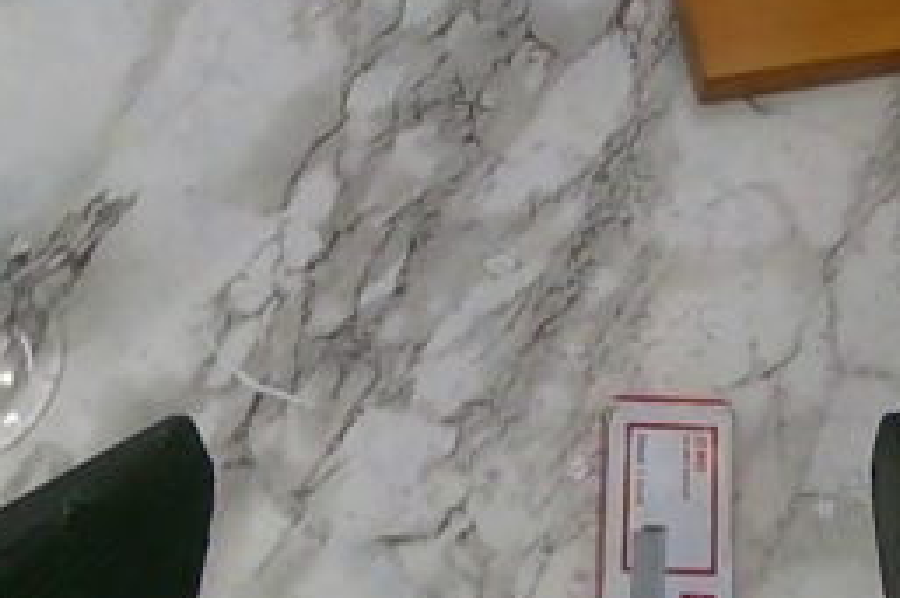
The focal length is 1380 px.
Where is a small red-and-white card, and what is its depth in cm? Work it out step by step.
Location: (670, 449)
Opposite edges: (604, 522), (730, 522)
Span in the image = 730 - 604 = 126 px
Physical span ≈ 3.6 cm
Distance = focal length · physical span / span in the image = 1380 · 3.6 / 126 = 39.4 cm
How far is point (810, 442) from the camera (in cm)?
41.3
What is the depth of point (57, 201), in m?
0.423
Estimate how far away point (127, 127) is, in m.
0.432
